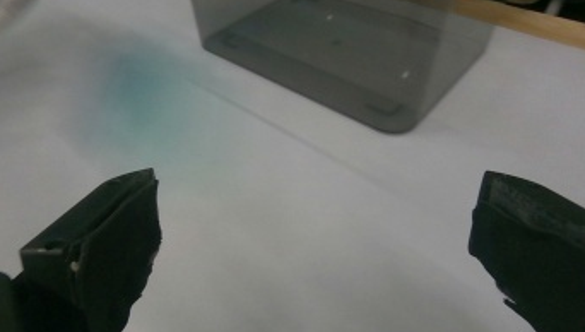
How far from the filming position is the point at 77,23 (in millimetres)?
409

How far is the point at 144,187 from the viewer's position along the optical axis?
0.263 ft

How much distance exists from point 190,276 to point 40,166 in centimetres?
15.1

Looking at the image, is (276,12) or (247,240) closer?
(247,240)

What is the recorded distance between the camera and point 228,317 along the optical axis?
7.20 inches

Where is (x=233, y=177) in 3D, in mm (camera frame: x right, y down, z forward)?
(-39, 7, 245)

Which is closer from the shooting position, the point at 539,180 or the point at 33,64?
the point at 539,180

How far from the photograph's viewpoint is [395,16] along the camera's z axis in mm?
208

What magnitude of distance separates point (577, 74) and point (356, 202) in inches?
9.10

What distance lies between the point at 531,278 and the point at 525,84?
28.2 cm

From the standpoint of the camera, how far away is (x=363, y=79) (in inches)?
9.86

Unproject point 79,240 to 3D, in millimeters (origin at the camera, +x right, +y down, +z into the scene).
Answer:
(-35, 12, 60)

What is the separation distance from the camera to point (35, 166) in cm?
25.8

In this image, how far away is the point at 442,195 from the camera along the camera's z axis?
23.1cm

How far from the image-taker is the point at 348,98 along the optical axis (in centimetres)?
27.0

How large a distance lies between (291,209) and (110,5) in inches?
14.67

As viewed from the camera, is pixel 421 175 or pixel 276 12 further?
pixel 276 12
